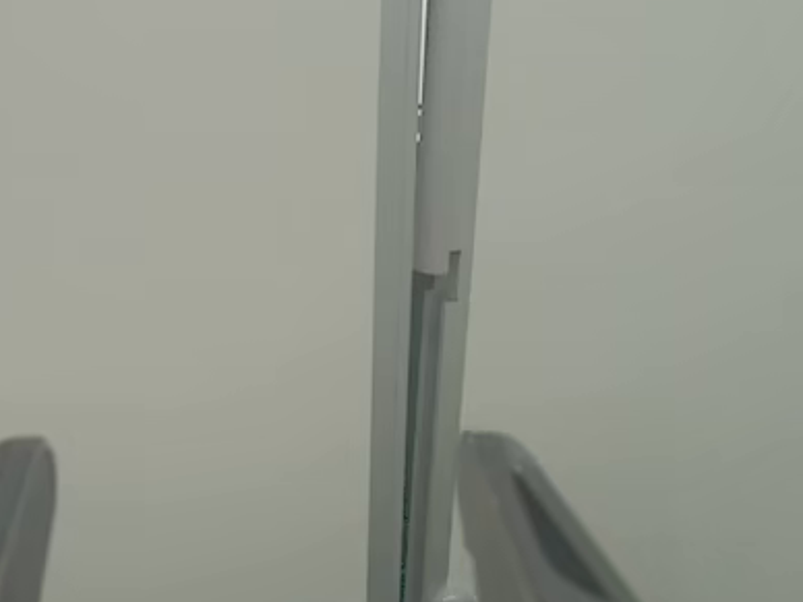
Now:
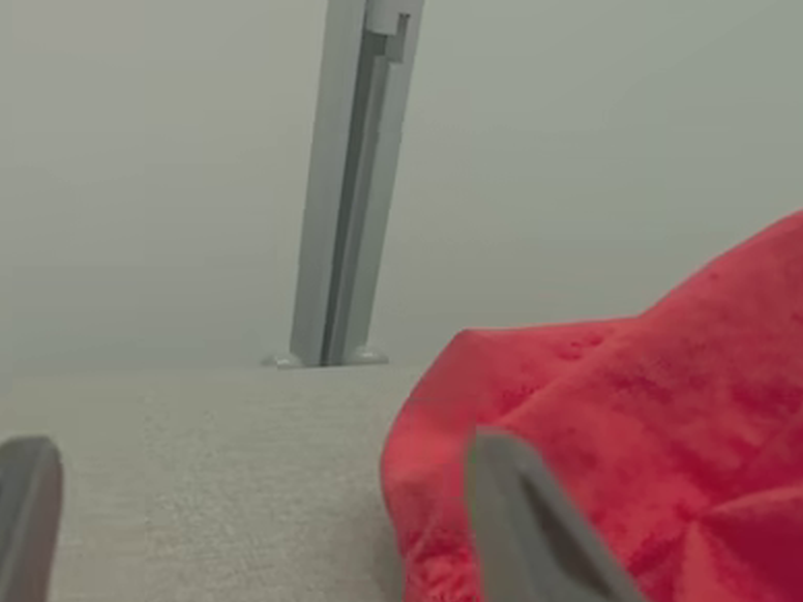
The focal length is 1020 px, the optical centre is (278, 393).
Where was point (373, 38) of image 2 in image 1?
[424, 278]
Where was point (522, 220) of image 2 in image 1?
[596, 438]
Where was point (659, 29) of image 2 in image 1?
[714, 228]
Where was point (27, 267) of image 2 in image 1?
[82, 576]
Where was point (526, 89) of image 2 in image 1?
[586, 309]
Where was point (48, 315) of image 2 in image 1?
out of view
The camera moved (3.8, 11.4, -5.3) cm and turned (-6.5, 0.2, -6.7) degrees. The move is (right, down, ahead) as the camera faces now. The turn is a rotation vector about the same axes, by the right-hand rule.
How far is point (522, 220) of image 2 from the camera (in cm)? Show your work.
In image 1: (596, 438)
Lens distortion: small
Corrected for the turn = (596, 438) rotated by (6.5, -0.2, 6.7) degrees = (591, 359)
Parallax in y = 359 - 220 = 139 px
Pixels from centre = 359 - 393 = -34 px
Depth = (focal length * move down - pixels from centre * move ahead) / parallax = (1020 * 11.4 - (-34) * (-5.3)) / 139 = (11628 - 180.2) / 139 = 11447.8 / 139 = 82.4 cm
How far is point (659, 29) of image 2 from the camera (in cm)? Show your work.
In image 1: (714, 228)
Lens distortion: small
Corrected for the turn = (714, 228) rotated by (6.5, -0.2, 6.7) degrees = (743, 161)
Parallax in y = 161 - 29 = 132 px
Pixels from centre = 161 - 393 = -232 px
Depth = (focal length * move down - pixels from centre * move ahead) / parallax = (1020 * 11.4 - (-232) * (-5.3)) / 132 = (11628 - 1229.6) / 132 = 10398.4 / 132 = 78.8 cm
